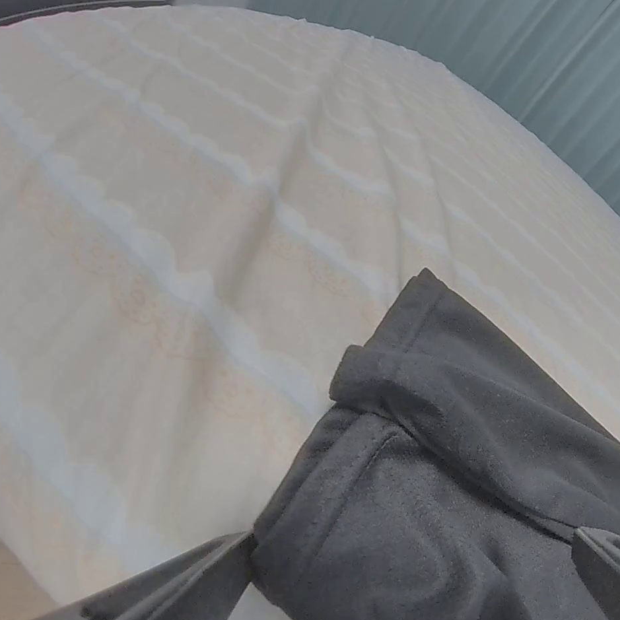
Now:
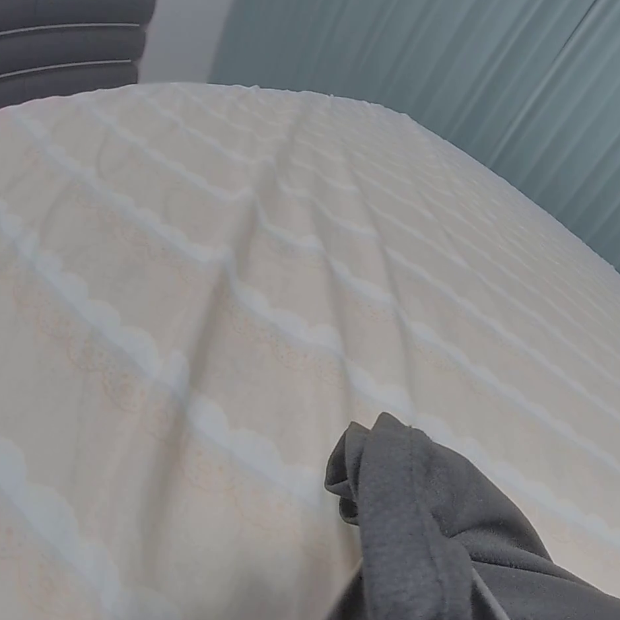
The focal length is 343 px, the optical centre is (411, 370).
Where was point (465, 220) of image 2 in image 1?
[494, 153]
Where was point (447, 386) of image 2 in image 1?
[477, 252]
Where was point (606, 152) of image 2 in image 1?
out of view
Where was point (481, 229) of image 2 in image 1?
[509, 164]
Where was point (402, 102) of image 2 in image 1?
[436, 54]
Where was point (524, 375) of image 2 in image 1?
[542, 269]
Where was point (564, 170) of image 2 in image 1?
[593, 134]
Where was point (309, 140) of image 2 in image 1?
[356, 68]
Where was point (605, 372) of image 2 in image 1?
[615, 296]
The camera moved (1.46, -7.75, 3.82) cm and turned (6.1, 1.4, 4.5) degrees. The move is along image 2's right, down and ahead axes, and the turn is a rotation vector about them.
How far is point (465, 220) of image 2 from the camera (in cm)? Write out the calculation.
Same point in image 1: (494, 153)
Lens distortion: too large to triangulate
Estimated depth ~ 48.8 cm
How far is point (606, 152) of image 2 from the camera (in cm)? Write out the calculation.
Same point in image 1: out of view, so can't triangulate
Estimated depth ~ 116.2 cm
